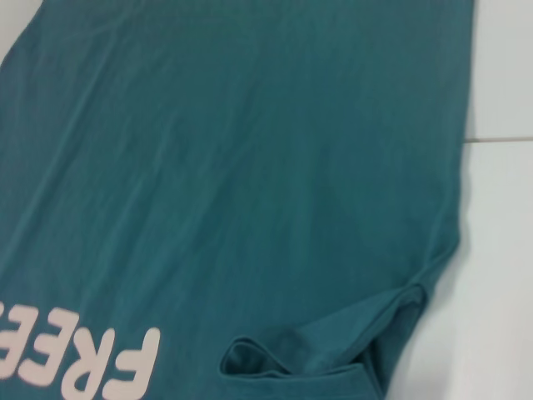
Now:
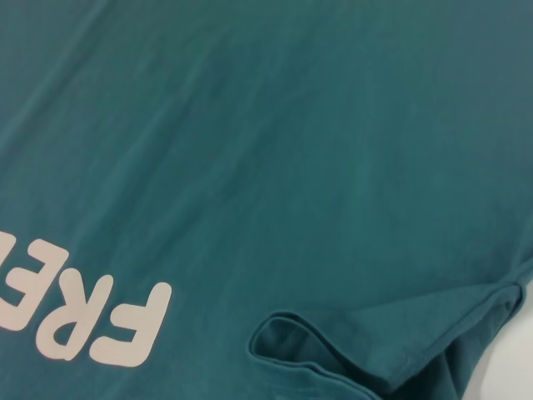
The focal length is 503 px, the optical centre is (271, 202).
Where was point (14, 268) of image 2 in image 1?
[39, 335]
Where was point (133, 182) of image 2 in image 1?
[122, 247]
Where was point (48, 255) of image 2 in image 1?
[64, 320]
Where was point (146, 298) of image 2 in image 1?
[142, 343]
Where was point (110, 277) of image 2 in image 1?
[112, 329]
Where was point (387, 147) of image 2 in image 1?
[318, 184]
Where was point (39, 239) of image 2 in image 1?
[56, 307]
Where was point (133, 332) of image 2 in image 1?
[134, 372]
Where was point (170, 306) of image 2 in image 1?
[159, 346]
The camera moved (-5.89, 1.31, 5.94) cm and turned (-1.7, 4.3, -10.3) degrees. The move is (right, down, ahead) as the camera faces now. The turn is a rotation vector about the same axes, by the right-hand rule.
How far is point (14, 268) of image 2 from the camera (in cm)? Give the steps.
In image 1: (39, 335)
Lens distortion: small
Corrected for the turn = (39, 335) rotated by (1.7, -4.3, 10.3) degrees = (-26, 276)
Disparity in x = -26 - 14 = -40 px
Pixels from centre = -26 - 271 = -297 px
Depth = (focal length * move right - pixels from centre * move ahead) / disparity = (503 * (-5.89) - (-297) * 5.94) / (-40) = (-2962.67 - (-1764.18)) / (-40) = -1198.49 / (-40) = 30.0 cm
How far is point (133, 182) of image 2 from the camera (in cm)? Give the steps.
In image 1: (122, 247)
Lens distortion: small
Corrected for the turn = (122, 247) rotated by (1.7, -4.3, 10.3) degrees = (76, 202)
Disparity in x = 76 - 133 = -57 px
Pixels from centre = 76 - 271 = -195 px
Depth = (focal length * move right - pixels from centre * move ahead) / disparity = (503 * (-5.89) - (-195) * 5.94) / (-57) = (-2962.67 - (-1158.3)) / (-57) = -1804.37 / (-57) = 31.7 cm
